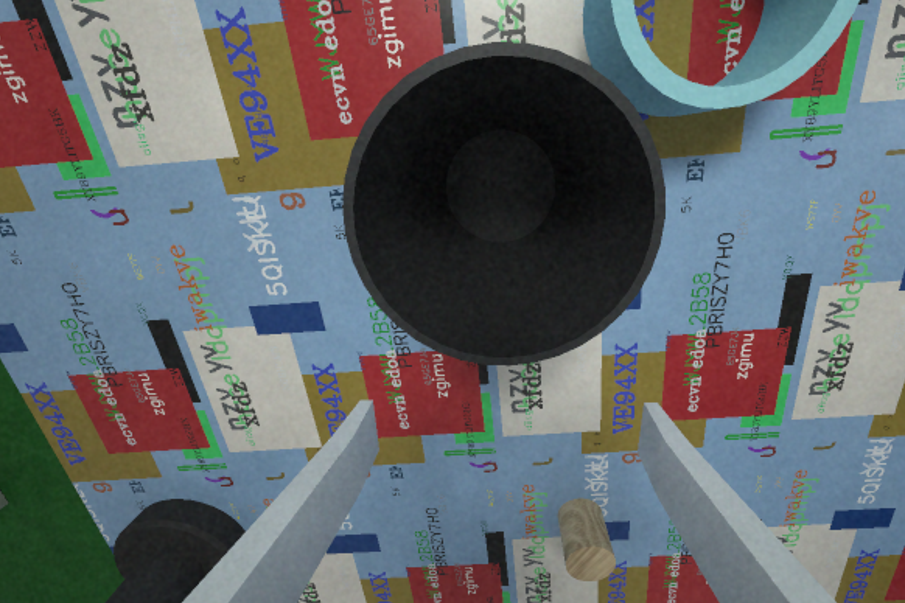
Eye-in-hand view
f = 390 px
(1) Is the closest approach of the TCP's axis to pixel (x=646, y=257) within 5 cm? Reply YES or NO.
Solution: NO.
(2) In order to align with the cylinder at pixel (x=585, y=541), should the arm translate left or right?
Solution: Right.
(3) How far does the roll of tape at pixel (x=789, y=28) sit to either side of the jaws in centimeters?
Solution: Right 11.6 cm.
(4) From the wrist cam's point of view, where is the cup at pixel (x=504, y=204) relative to the gripper's aim, horizontally and vertically in centimeters?
Solution: Left 0.2 cm / up 5.8 cm.
